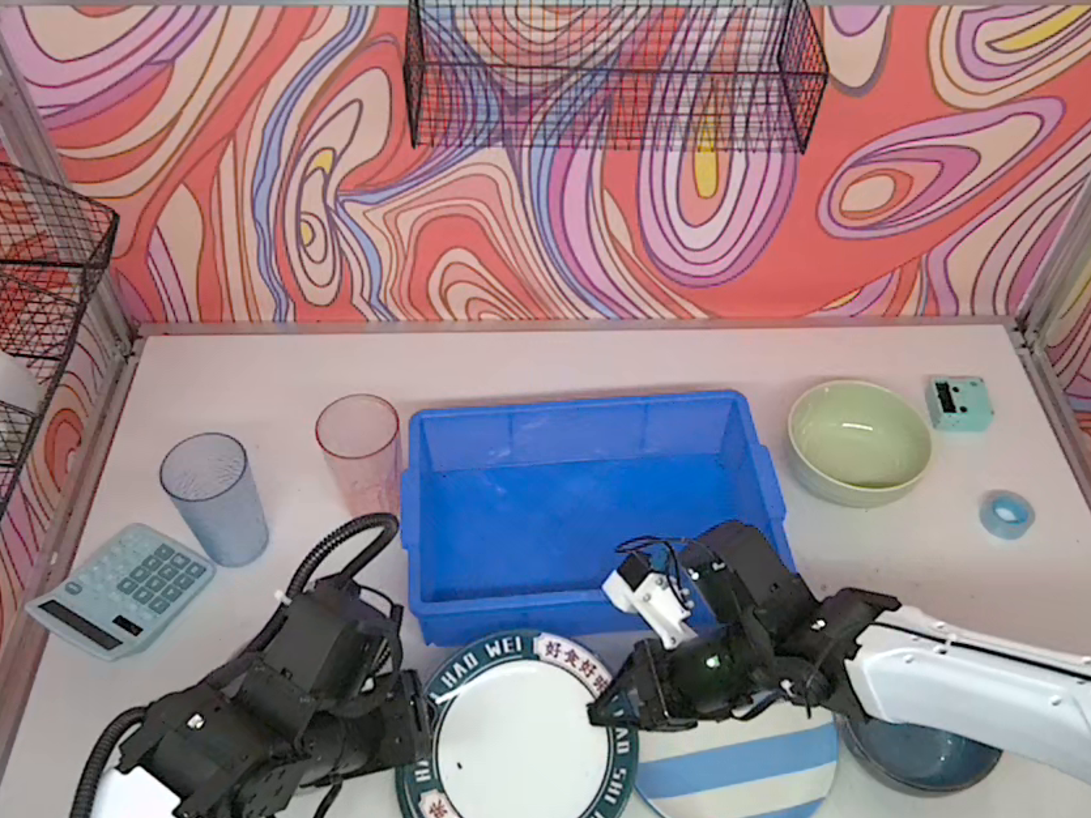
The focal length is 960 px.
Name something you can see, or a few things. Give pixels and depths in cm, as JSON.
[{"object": "blue tape roll", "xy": [998, 527], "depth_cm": 104.3}]
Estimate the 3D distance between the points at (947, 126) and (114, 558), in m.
1.03
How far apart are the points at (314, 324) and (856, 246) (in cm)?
70.7
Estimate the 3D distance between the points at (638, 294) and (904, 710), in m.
0.75
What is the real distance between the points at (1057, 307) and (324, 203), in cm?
94.5
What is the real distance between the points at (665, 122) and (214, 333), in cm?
64.0
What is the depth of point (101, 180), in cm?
110.5
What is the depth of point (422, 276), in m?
1.23
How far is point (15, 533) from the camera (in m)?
1.02
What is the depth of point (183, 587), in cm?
97.5
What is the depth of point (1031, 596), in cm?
100.5
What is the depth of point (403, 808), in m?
0.82
